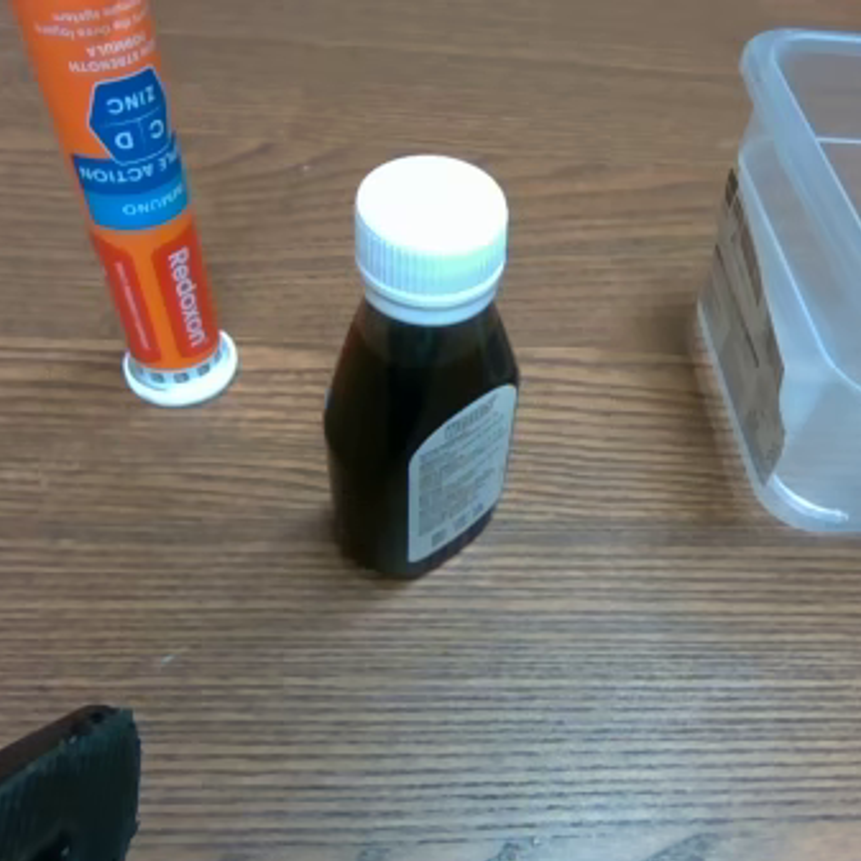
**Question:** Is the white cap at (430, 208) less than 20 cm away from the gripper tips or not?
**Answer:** Yes.

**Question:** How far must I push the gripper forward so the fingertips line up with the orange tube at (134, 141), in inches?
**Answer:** 5.3 in or so.

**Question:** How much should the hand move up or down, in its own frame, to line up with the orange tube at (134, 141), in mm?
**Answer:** Shift 55 mm up.

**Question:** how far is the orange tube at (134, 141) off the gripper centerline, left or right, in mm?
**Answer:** 93 mm to the left or so.

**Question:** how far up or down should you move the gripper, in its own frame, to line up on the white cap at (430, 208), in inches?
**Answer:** You'd move 1.8 in up.

